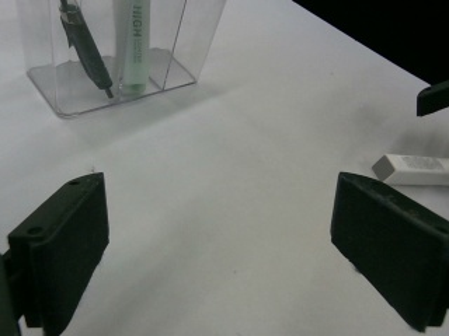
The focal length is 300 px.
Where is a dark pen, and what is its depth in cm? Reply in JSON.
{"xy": [86, 52], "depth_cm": 17.3}
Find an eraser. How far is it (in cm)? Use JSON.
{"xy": [425, 168], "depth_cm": 24.3}
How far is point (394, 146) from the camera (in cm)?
29.8
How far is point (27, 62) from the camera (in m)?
0.206
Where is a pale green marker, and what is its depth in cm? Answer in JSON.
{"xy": [132, 48], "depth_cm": 19.2}
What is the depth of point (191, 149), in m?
0.215
